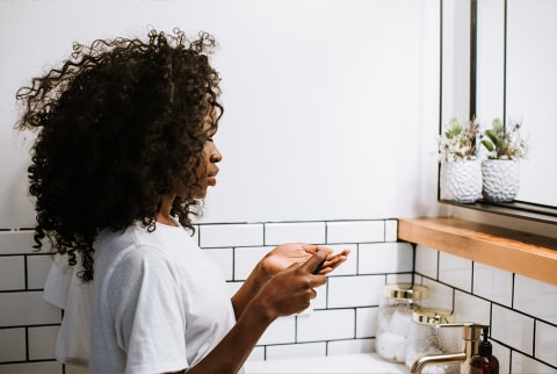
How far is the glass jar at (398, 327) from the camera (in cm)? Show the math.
Endpoints: (409, 283), (383, 358)
True size ≈ 19.6 cm
Size in pixels = √((409 - 383)² + (358 - 283)²) = 79 px
Focal length ≈ 570 px
Depth = focal length · true size / size in pixels = 570 · 19.6 / 79 = 141.4 cm
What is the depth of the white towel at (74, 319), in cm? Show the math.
Endpoints: (66, 256), (63, 363)
True size ≈ 19.6 cm
Size in pixels = √((66 - 63)² + (363 - 256)²) = 107 px
Depth = focal length · true size / size in pixels = 570 · 19.6 / 107 = 104.4 cm
